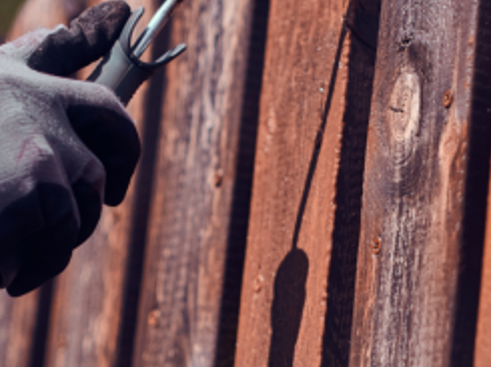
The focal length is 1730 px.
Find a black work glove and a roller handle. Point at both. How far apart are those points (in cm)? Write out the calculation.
Black work glove: pixel (3, 163), depth ≈ 91.6 cm
Roller handle: pixel (129, 63), depth ≈ 96.5 cm
Difference in the image plane ≈ 8.1 cm
Depth difference = 96.5 − 91.6 = 4.9 cm
Total distance = √(difference in the image plane² + depth difference²) = √(8.1² + 4.9²) = 9.5 cm
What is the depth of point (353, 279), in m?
0.96
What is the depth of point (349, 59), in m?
0.98
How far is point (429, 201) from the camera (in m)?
0.90
